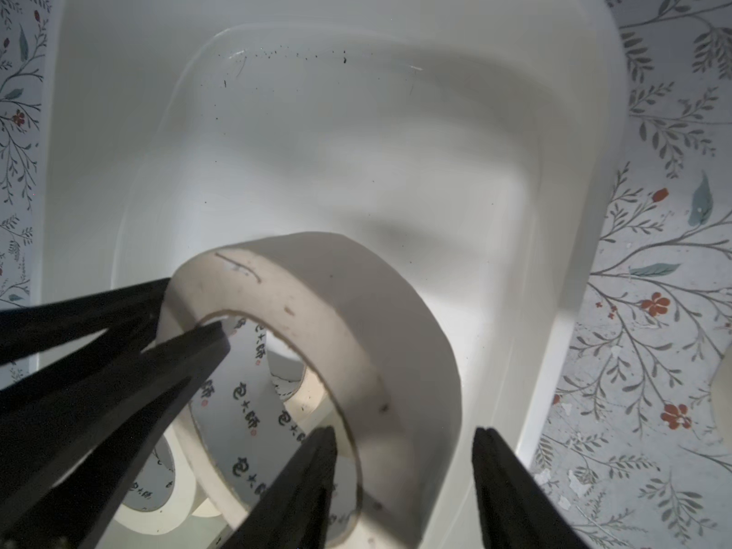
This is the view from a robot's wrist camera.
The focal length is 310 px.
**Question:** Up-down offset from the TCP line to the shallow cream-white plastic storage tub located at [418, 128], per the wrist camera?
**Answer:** 7.3 cm up

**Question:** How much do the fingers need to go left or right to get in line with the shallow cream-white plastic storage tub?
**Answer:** 0.7 cm right

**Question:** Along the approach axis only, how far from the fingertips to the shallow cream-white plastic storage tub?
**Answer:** about 18.6 cm

